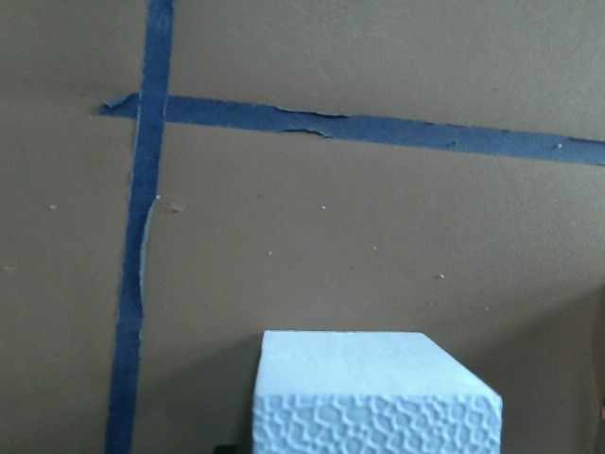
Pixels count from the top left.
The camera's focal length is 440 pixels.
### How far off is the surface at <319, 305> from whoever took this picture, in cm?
The estimated depth of the surface at <319, 305> from the camera is 16.3 cm.

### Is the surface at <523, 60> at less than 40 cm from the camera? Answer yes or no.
Yes

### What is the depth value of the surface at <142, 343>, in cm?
The depth of the surface at <142, 343> is 16.0 cm.

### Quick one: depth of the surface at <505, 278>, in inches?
The range from the camera to the surface at <505, 278> is 6.6 in.

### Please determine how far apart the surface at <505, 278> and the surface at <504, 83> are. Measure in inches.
The real-world distance between the surface at <505, 278> and the surface at <504, 83> is approximately 2.9 in.

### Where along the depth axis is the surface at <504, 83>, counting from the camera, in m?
The z-distance from the camera to the surface at <504, 83> is 0.167 m.

